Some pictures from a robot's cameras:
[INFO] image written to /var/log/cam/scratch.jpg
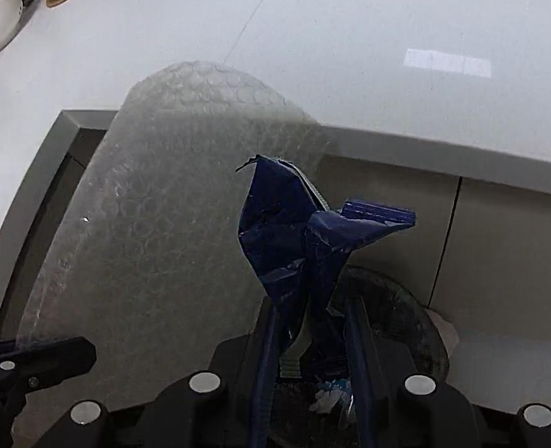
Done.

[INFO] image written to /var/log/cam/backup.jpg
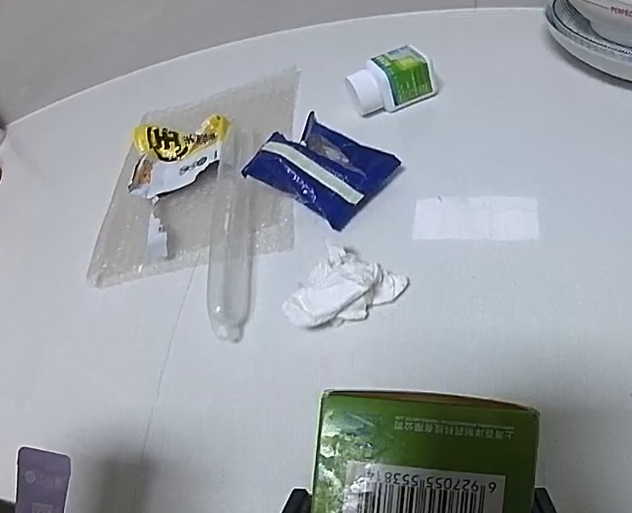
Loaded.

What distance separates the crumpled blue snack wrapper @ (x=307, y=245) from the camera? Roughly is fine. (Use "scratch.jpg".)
12 centimetres
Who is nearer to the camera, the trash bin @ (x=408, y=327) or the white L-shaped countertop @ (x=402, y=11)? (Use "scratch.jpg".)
the white L-shaped countertop
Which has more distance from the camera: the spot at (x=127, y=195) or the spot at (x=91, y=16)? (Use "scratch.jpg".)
the spot at (x=91, y=16)
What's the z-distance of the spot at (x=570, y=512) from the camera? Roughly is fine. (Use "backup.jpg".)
21 centimetres
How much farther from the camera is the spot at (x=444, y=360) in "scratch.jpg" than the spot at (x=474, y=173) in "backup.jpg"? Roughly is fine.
9 centimetres
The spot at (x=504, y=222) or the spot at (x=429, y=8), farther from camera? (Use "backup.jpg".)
the spot at (x=429, y=8)
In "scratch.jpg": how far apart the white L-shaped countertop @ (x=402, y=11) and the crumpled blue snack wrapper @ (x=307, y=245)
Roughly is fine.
27 centimetres
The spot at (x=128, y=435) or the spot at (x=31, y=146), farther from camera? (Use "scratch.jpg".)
the spot at (x=31, y=146)
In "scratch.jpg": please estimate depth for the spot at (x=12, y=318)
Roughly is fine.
37 centimetres
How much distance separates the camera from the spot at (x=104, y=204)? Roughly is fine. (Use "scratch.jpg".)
18 centimetres
